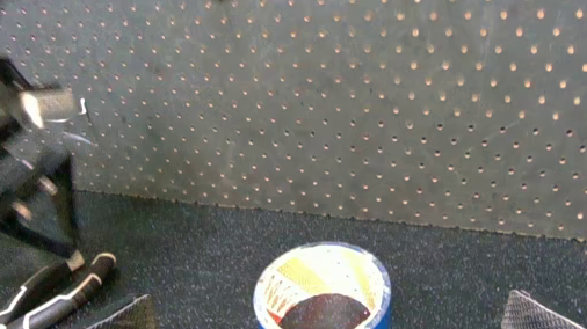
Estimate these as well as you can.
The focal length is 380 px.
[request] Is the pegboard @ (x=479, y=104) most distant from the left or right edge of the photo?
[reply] left
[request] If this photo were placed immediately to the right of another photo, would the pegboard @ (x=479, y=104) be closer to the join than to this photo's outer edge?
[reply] no
